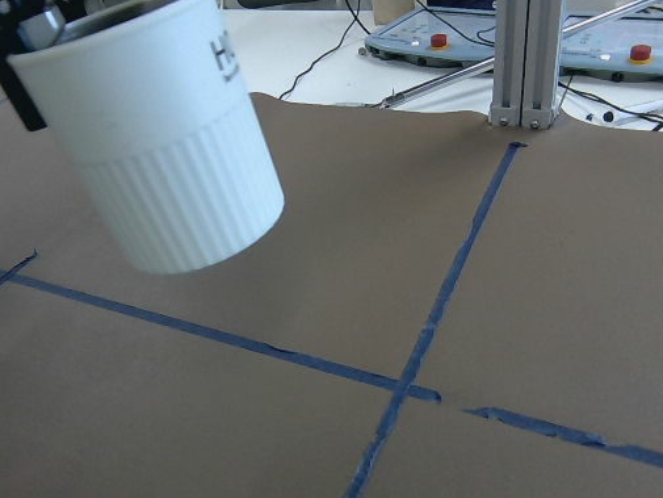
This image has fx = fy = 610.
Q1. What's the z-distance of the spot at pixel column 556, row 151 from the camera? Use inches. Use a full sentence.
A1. The camera sees the spot at pixel column 556, row 151 at a depth of 24.6 in.

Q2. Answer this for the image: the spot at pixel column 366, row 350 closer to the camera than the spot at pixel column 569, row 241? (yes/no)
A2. yes

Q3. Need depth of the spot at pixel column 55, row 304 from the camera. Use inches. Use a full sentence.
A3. The distance between the lens and the spot at pixel column 55, row 304 is 21.0 in.

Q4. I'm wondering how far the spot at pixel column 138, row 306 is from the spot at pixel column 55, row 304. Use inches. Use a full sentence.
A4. Taking depth into account, the spot at pixel column 55, row 304 and the spot at pixel column 138, row 306 are 3.2 in apart.

